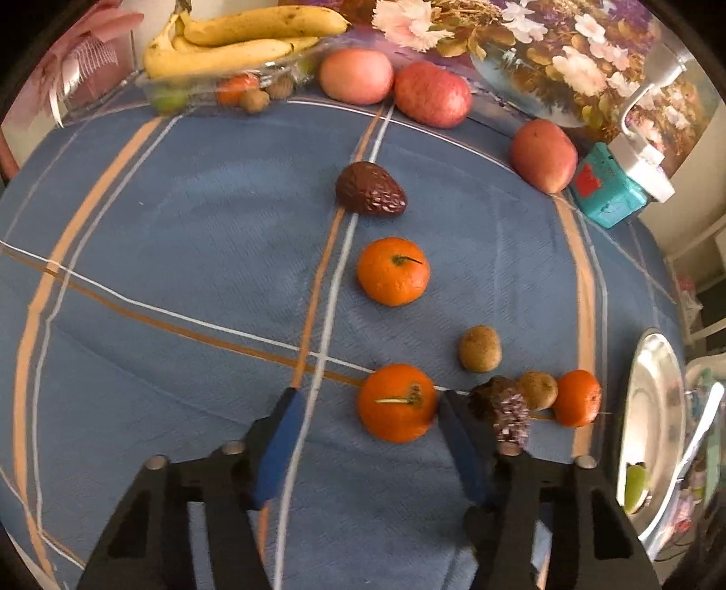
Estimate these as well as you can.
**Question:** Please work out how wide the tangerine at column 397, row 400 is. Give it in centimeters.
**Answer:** approx. 3.3 centimeters

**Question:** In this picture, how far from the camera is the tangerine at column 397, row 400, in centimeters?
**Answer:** approx. 10.7 centimeters

